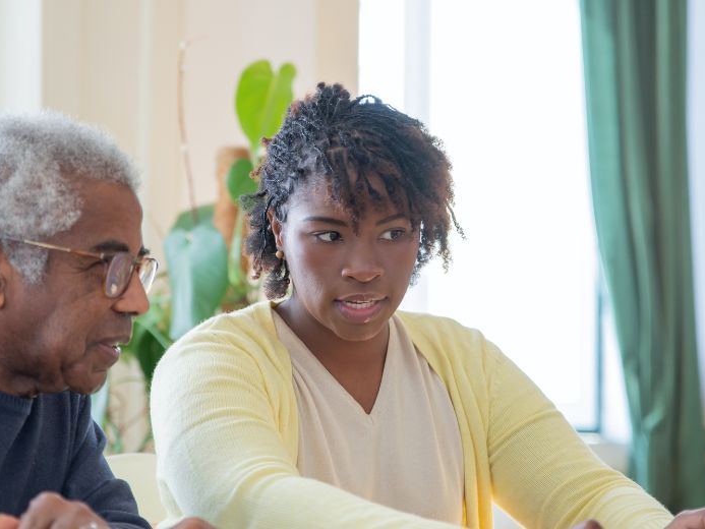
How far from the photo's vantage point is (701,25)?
14.1ft

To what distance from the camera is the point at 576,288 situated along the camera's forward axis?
4390mm

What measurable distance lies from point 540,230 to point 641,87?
63cm

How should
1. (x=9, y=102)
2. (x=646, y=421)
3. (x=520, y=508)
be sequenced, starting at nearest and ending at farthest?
(x=520, y=508) → (x=9, y=102) → (x=646, y=421)

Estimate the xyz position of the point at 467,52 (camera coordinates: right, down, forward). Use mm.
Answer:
(426, -787, 4326)

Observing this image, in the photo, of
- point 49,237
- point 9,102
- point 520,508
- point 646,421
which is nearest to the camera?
point 49,237

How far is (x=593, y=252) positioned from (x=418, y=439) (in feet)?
9.10

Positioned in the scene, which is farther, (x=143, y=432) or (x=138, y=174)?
(x=143, y=432)

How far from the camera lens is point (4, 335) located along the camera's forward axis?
133 cm

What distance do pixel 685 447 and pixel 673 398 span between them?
0.58 feet

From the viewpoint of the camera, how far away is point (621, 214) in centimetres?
416

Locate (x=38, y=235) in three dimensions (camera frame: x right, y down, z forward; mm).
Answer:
(-345, -32, 1279)

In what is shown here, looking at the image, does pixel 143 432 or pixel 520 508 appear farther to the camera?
pixel 143 432

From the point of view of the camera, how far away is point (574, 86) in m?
4.38

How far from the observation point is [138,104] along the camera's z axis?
3.59 meters

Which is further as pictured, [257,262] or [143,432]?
[143,432]

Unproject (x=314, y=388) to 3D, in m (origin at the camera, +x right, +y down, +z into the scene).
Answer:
(-0.05, 0.18, 1.69)

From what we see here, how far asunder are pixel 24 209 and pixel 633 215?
126 inches

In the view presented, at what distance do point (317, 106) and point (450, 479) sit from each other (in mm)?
599

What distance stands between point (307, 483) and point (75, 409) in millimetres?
366

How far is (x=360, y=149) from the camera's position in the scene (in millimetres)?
1678

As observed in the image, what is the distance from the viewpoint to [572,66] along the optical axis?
437 cm

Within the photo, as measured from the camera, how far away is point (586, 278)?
4371mm
